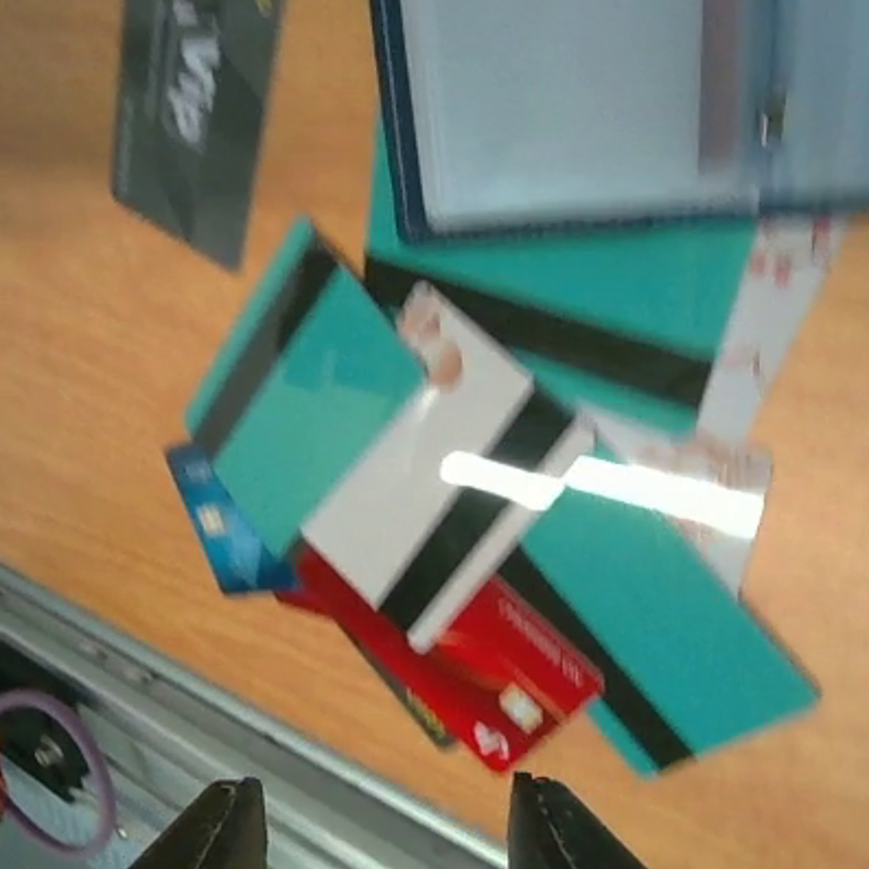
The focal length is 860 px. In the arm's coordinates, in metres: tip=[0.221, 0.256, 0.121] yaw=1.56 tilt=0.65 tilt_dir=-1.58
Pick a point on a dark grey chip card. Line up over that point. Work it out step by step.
Dark grey chip card: at (195, 55)
Going straight down, the gripper lands at: (722, 495)
Offset right in the image: about -0.142 m
Offset up in the image: about 0.083 m
Image right, in the arm's axes = (cos(yaw), sin(yaw)) = (cos(1.56), sin(1.56)) = (0.011, 1.000)
Image up, in the arm's axes = (-sin(yaw), cos(yaw)) = (-1.000, 0.011)
Move = offset right * image right + offset up * image up = -0.142 * (0.011, 1.000) + 0.083 * (-1.000, 0.011) = (-0.085, -0.141) m
Target = tip + move = (0.221, 0.256) + (-0.085, -0.141) = (0.136, 0.115) m
Distance to move = sqrt((-0.085)^2 + (-0.141)^2) = 0.165 m
Lined up to begin with (within 0.02 m)? 0.165 >= 0.02, so no
